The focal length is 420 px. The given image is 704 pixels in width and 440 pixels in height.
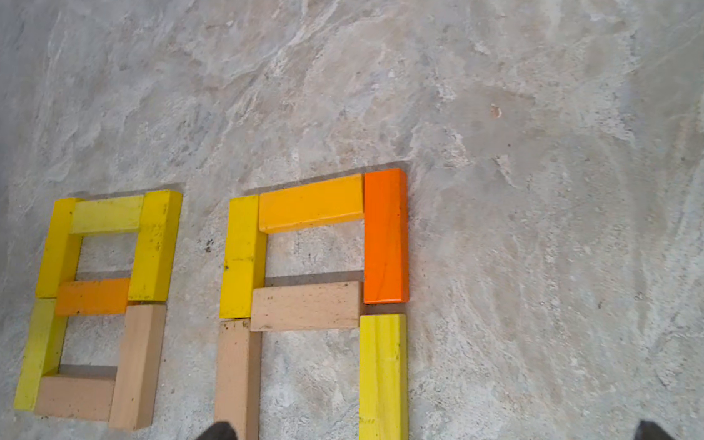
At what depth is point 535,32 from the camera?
29.1 cm

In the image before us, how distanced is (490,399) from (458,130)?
0.575ft

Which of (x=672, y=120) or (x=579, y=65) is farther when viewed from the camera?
(x=579, y=65)

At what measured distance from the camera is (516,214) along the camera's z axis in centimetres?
27.4

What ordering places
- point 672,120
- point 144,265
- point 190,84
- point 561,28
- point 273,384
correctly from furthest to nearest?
point 190,84 → point 144,265 → point 273,384 → point 561,28 → point 672,120

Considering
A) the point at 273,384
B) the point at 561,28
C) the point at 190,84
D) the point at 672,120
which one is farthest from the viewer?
the point at 190,84

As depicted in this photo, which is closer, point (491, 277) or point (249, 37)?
point (491, 277)

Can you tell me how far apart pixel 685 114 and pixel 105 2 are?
0.623 metres

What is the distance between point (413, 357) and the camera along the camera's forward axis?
11.41 inches

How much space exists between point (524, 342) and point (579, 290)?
0.150 ft

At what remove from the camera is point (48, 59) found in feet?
1.912

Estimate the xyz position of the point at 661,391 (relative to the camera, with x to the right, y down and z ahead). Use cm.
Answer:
(17.5, 9.1, 21.5)

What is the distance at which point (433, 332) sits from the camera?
0.939 feet

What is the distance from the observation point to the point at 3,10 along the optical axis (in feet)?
2.169

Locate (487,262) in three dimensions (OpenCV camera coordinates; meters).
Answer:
(0.094, 0.028, 0.278)

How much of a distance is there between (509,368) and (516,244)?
0.243 feet

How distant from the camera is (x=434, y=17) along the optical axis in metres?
0.336

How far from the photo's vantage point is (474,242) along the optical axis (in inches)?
11.19

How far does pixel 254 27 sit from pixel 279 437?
0.343 metres

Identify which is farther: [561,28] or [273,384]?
[273,384]

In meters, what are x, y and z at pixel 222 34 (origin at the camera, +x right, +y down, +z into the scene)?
(-0.126, -0.176, 0.450)

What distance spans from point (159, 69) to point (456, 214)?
363mm

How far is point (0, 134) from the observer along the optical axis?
23.29 inches
